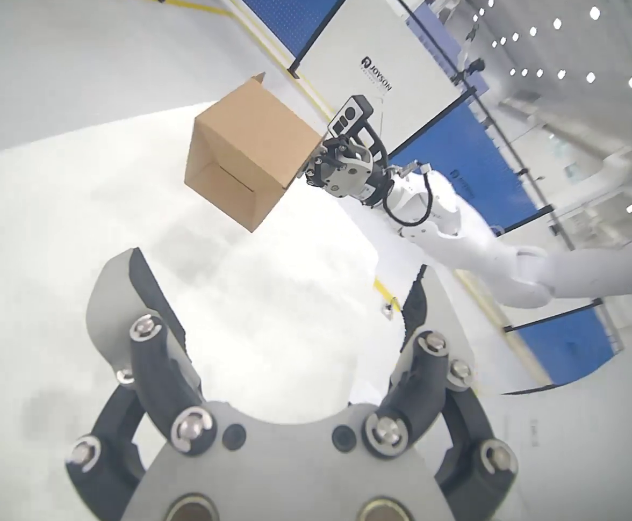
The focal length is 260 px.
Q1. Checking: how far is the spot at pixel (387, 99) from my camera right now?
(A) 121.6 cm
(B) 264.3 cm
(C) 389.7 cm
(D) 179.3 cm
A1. B

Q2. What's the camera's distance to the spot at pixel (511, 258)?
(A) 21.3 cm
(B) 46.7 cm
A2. B

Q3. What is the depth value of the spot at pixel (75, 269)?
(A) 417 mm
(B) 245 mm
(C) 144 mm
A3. B

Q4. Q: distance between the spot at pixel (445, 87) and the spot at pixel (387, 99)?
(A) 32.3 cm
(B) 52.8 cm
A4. B

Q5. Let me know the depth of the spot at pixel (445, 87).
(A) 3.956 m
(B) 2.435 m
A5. B

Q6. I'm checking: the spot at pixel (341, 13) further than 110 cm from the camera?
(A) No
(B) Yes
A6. B

